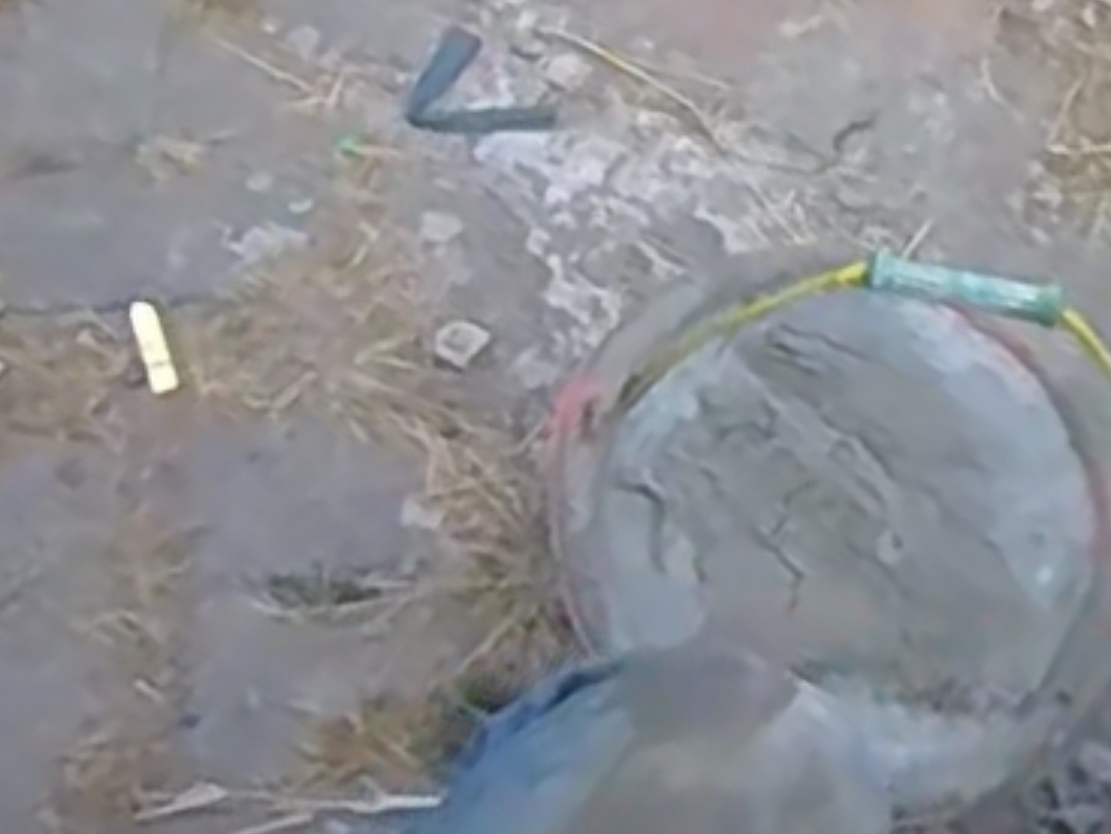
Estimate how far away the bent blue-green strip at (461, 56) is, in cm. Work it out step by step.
Opposite edges: (403, 109), (555, 109)
Actual size ~ 10.1 cm
Apparent size = 555 - 403 = 152 px
Focal length ~ 1830 px
Depth = focal length * actual size / apparent size = 1830 * 10.1 / 152 = 121.6 cm
